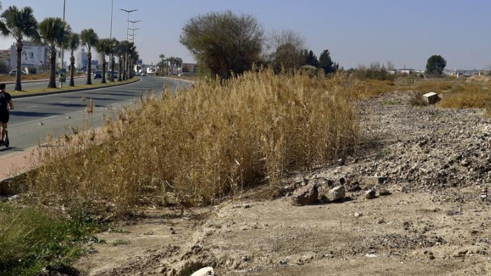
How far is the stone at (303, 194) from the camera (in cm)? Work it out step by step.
Endpoints: (291, 195), (318, 195)
True span ≈ 33.9 cm
Span in the image = 318 - 291 = 27 px
Focal length ≈ 650 px
Depth = focal length * true span / span in the image = 650 * 33.9 / 27 = 816.1 cm
